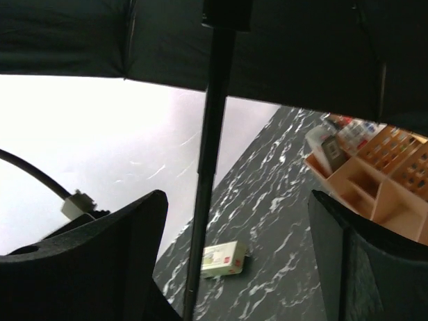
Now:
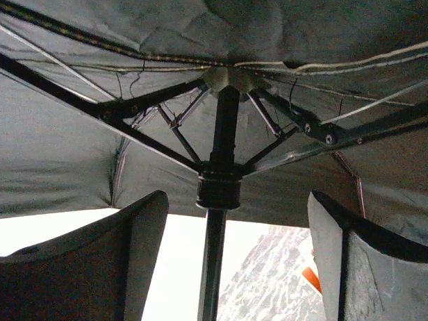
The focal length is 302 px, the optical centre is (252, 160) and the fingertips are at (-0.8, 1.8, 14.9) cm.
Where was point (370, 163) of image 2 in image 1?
[391, 39]
